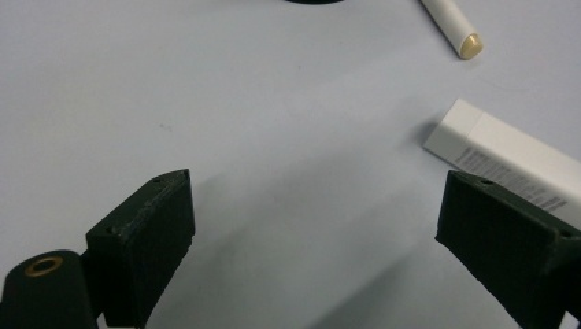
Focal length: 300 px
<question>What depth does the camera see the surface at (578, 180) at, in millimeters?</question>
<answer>roughly 111 millimeters</answer>
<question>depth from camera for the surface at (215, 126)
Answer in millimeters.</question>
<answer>roughly 141 millimeters</answer>
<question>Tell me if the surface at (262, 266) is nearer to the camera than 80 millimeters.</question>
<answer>nope</answer>
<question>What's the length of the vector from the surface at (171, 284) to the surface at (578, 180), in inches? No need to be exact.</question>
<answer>roughly 6 inches</answer>
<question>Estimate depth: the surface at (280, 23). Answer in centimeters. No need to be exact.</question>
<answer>roughly 18 centimeters</answer>
